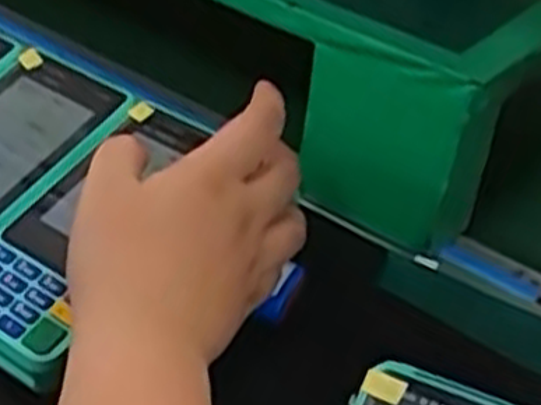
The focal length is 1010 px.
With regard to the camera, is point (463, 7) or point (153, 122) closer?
point (153, 122)

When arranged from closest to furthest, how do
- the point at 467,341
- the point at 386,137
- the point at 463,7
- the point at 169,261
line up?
the point at 169,261 → the point at 467,341 → the point at 386,137 → the point at 463,7

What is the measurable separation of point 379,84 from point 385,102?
1.0cm

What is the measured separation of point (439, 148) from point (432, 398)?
175 millimetres

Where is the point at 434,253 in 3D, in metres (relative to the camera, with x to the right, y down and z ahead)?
(0.086, 0.027, 0.532)

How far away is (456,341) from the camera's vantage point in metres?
0.47

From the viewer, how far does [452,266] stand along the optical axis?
53.4cm

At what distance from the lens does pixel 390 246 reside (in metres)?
0.54

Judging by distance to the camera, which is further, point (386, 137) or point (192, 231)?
point (386, 137)

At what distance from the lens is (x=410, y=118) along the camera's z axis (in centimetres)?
50.1

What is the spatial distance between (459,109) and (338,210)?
0.347 feet

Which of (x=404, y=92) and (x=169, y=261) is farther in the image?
(x=404, y=92)

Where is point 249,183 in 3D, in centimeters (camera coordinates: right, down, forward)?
(-0.9, -0.8, 41.4)

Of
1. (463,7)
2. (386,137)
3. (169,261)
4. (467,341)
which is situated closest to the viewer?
(169,261)

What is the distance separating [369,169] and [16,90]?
18.8 centimetres

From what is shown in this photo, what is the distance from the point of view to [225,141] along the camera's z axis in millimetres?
422

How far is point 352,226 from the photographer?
1.802 ft

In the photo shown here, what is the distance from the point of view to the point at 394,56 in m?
0.49

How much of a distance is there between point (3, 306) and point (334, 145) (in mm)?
205

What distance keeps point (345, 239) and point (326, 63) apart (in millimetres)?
94

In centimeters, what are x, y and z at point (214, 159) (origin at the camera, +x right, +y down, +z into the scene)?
(-2.3, -1.7, 41.3)

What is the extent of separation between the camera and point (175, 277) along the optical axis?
0.38 metres

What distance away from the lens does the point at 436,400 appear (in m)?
0.35
